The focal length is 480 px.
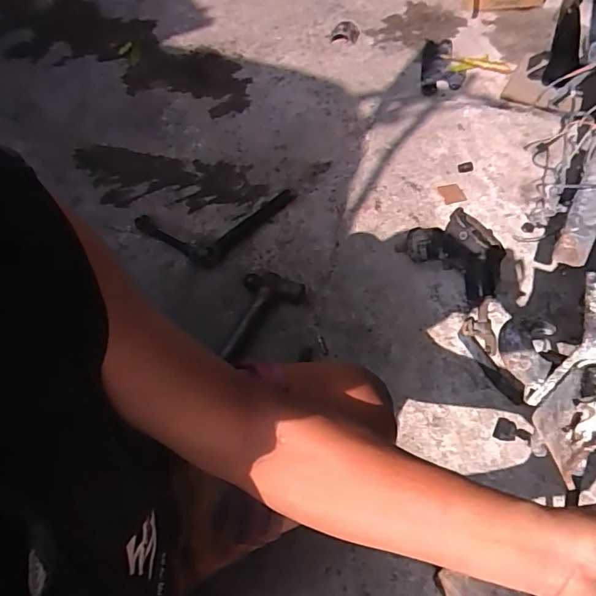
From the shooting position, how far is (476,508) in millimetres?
354

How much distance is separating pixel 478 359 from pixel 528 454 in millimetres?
165

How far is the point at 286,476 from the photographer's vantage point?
1.242 feet

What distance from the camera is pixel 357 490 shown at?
37.1 cm

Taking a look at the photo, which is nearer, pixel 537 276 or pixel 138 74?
pixel 537 276

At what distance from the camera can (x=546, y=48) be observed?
1.400 meters

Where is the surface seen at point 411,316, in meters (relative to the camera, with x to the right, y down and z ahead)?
(0.206, 0.033, 0.865)

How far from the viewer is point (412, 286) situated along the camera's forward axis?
89.4cm

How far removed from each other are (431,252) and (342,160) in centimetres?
38.1

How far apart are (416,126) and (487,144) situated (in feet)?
0.544

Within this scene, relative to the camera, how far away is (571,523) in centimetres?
33.9

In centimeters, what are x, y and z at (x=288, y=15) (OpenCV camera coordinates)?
(-2.9, -86.1, 145.4)

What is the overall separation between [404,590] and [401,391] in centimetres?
28.5

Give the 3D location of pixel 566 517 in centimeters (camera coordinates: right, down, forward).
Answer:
(19.3, 15.8, 34.2)

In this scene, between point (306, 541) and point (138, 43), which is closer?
point (306, 541)

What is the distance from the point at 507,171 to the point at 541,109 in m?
0.256

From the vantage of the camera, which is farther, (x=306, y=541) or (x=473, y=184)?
(x=473, y=184)

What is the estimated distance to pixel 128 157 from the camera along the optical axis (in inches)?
45.03

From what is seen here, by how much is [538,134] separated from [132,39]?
1132 mm

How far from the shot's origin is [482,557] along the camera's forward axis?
0.346 meters

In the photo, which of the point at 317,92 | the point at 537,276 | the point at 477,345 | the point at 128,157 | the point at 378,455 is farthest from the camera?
the point at 317,92

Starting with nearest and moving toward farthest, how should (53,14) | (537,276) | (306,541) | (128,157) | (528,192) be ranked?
1. (306,541)
2. (537,276)
3. (528,192)
4. (128,157)
5. (53,14)

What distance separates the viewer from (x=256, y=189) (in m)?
1.081
